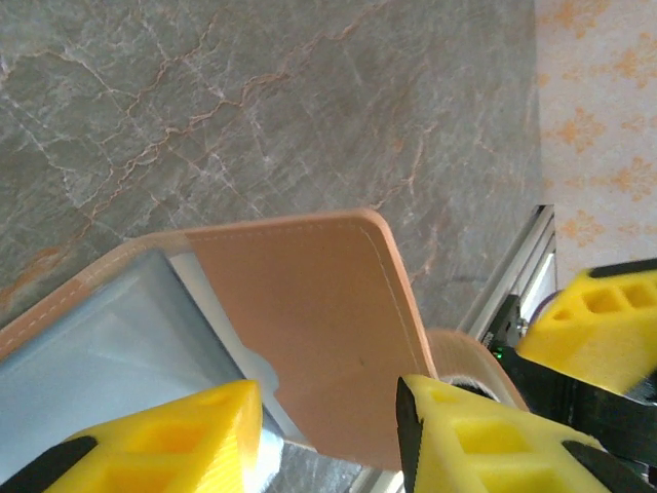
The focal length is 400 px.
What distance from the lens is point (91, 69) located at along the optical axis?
0.115 m

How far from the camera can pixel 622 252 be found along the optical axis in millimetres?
565

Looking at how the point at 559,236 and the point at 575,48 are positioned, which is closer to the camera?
the point at 575,48

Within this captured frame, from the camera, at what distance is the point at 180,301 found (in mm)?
141

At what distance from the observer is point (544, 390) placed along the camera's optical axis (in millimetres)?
333

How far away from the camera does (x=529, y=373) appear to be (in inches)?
13.58

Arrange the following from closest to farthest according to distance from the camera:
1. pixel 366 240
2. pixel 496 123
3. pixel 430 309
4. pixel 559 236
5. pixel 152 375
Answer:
pixel 366 240, pixel 152 375, pixel 430 309, pixel 496 123, pixel 559 236

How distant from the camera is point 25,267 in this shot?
0.347 ft

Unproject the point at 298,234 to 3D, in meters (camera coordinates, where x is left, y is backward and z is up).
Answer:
(0.006, -0.092, 0.003)

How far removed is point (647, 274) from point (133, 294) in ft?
0.590

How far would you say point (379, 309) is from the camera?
94mm

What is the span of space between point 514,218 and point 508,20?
198 mm

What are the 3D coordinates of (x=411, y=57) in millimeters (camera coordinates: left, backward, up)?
(-54, -250, 118)

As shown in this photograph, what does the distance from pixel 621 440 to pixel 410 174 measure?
0.801ft

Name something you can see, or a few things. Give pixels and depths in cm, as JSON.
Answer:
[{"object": "card holder", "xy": [307, 329], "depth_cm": 11.2}, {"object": "pale grey-blue card", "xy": [92, 361], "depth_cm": 11.9}]

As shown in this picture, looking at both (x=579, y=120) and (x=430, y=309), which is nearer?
(x=430, y=309)

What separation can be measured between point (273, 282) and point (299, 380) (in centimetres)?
4.1

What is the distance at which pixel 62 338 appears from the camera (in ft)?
0.371
